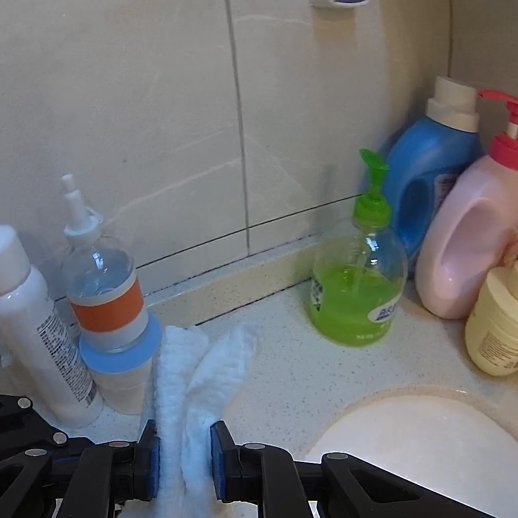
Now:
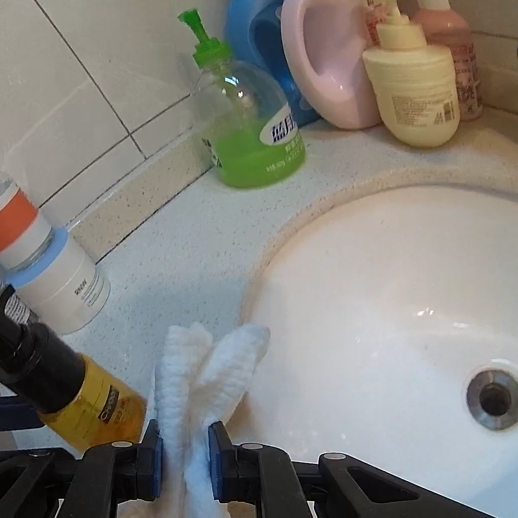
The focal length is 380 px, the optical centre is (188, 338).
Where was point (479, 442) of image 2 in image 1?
out of view
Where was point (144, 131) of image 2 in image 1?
[261, 229]
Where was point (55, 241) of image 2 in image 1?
[149, 336]
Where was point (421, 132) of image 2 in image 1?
[490, 365]
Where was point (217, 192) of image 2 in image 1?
[299, 323]
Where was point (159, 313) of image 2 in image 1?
hidden
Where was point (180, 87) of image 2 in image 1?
[312, 197]
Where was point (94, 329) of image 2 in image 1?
hidden
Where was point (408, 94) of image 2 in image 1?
[501, 338]
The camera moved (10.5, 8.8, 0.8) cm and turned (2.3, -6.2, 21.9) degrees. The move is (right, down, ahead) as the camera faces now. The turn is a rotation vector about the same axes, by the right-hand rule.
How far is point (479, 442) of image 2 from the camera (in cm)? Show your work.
Same point in image 1: out of view, so can't triangulate
Depth ≈ 24.2 cm
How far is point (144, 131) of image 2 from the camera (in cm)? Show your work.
Same point in image 1: (261, 229)
Lens distortion: too large to triangulate
Depth ≈ 32.5 cm
